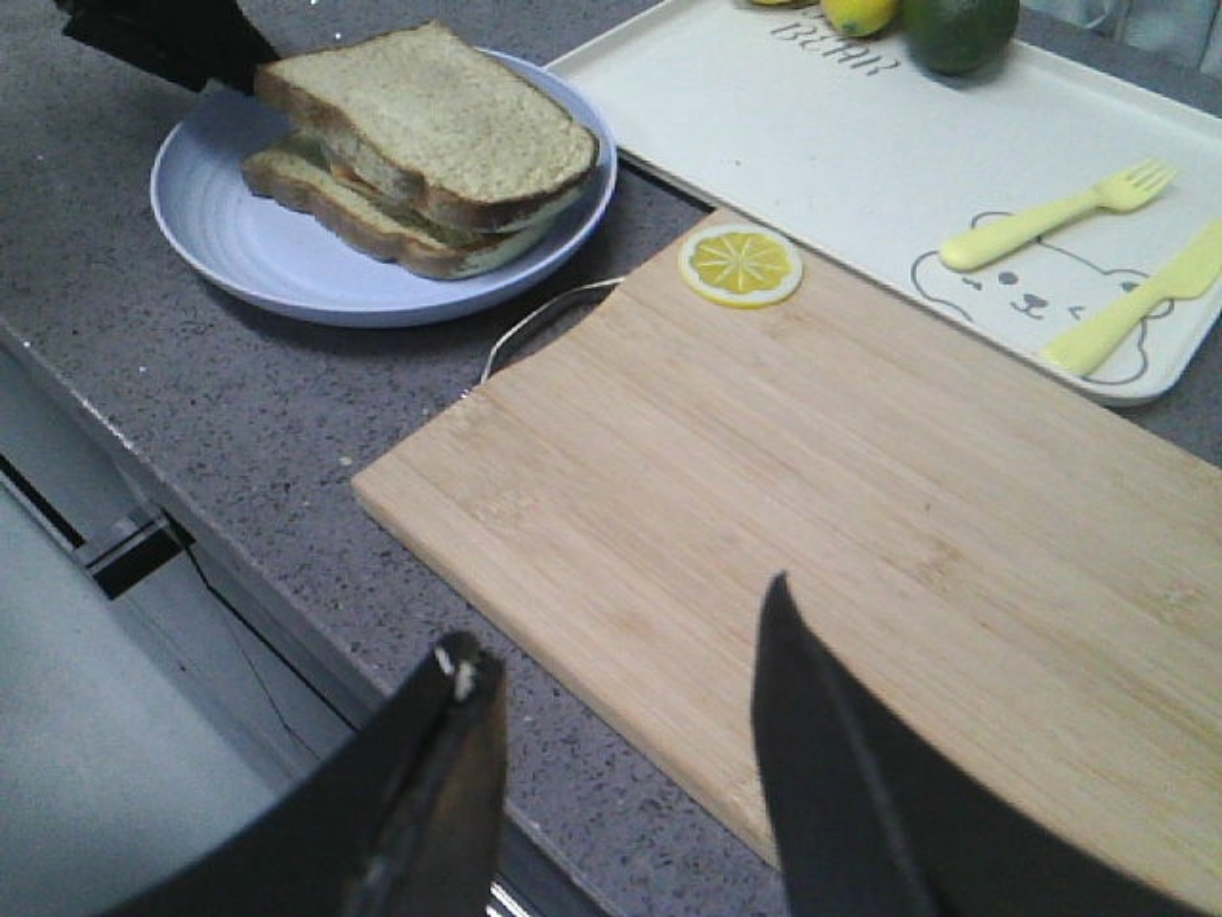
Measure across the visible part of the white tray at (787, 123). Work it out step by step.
Real span ≈ 34.6 cm
Edges: (603, 36), (1168, 257)
Span in the image = √((1168 − 603)² + (257 − 36)²) = 607 px
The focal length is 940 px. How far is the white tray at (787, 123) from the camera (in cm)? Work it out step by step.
Distance from the camera = focal length × real span ÷ span in the image = 940 × 34.6 ÷ 607 = 53.6 cm
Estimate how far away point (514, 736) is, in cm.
31.5
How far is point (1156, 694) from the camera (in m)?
0.314
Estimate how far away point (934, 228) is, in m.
0.493
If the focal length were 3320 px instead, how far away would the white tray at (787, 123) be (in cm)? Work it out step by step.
Distance from the camera = focal length × real span ÷ span in the image = 3320 × 34.6 ÷ 607 = 189.2 cm
